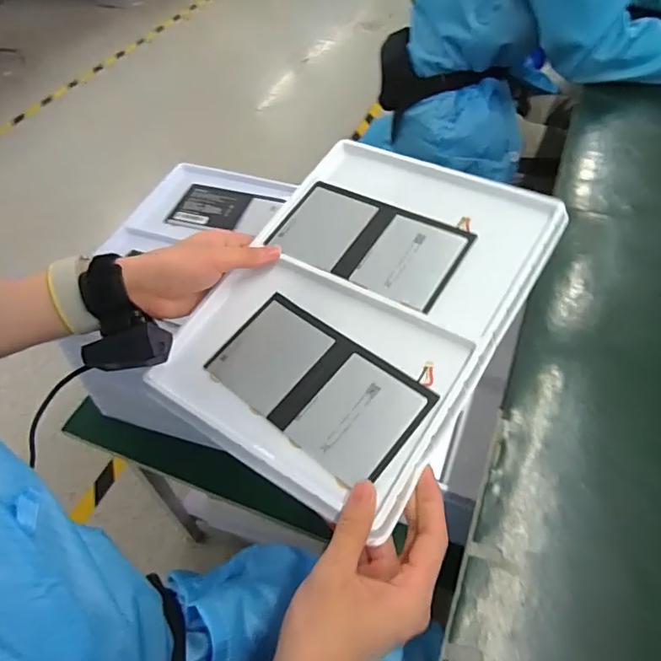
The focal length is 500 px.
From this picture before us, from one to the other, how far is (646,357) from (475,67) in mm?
712

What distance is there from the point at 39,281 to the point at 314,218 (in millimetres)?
245

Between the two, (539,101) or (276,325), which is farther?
(539,101)

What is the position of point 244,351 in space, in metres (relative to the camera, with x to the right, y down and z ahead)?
(-0.073, 0.018, 0.428)

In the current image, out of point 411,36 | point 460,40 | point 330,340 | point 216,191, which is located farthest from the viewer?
point 411,36

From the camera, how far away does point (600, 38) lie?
0.78 metres

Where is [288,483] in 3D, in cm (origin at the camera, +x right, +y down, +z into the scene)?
(-2.9, 10.8, 35.5)

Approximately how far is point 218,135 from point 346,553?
7.562ft

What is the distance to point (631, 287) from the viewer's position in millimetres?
539

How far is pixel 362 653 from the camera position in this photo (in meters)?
0.28

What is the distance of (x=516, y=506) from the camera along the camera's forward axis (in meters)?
0.39

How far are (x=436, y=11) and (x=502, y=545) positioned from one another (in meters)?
0.96

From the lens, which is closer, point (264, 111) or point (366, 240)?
point (366, 240)

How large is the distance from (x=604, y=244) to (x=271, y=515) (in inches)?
19.94

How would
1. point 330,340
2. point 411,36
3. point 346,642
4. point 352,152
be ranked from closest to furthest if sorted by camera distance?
point 346,642, point 330,340, point 352,152, point 411,36

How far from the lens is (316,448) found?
368 millimetres

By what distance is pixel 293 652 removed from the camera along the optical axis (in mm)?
285

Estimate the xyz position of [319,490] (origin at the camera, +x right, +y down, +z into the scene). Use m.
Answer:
(-0.008, 0.109, 0.345)

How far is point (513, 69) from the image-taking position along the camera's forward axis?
109.0cm

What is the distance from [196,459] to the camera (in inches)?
26.15

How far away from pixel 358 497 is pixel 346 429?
61 millimetres

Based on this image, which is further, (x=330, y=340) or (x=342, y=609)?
(x=330, y=340)

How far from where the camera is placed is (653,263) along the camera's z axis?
1.847 feet
